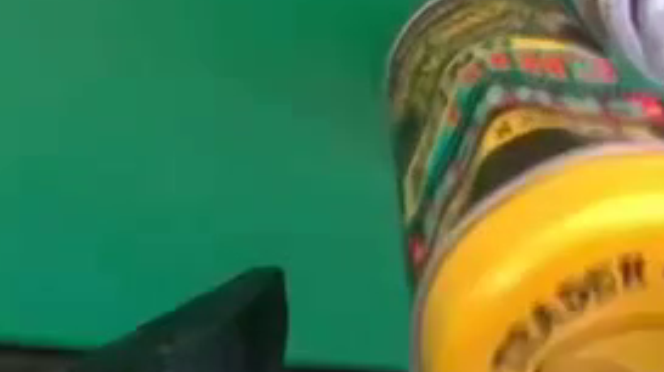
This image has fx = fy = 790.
1. Give the depth of the point at (280,234) relative to the camera. Answer in m. Reply in plain English.
Relative to the camera, the point at (280,234) sits at a depth of 0.210 metres.
2. Camera distance of the yellow-lidded jar seen at (621,346)? Answer in m. Reply in plain English.
By my estimate, the yellow-lidded jar seen at (621,346) is 0.081 metres from the camera.
3. What is the depth value of the point at (614,256)? Answer in m. Reply in plain English.
The point at (614,256) appears at a camera distance of 0.076 metres.
